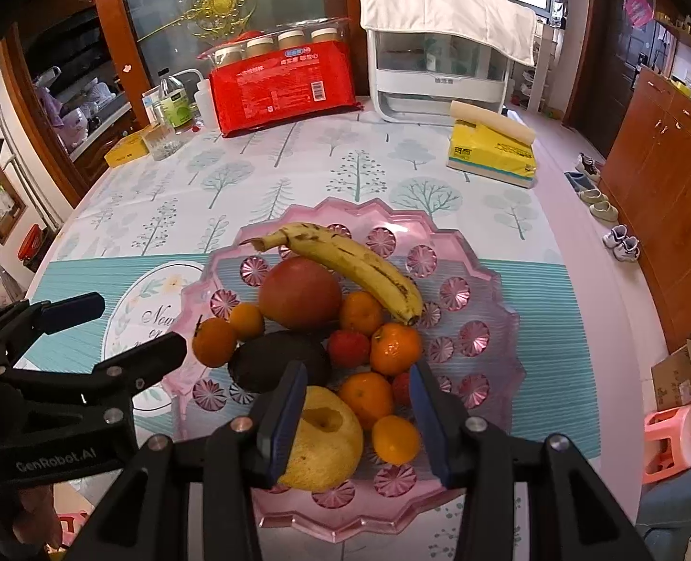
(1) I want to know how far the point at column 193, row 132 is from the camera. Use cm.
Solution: 60.6 centimeters, roughly.
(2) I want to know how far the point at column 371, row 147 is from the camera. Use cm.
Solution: 44.8 centimeters, roughly.
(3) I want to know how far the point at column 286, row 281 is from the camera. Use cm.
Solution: 22.4 centimeters, roughly.
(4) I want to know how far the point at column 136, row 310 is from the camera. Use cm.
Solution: 31.0 centimeters, roughly.
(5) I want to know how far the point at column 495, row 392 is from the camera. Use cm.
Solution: 16.9 centimeters, roughly.
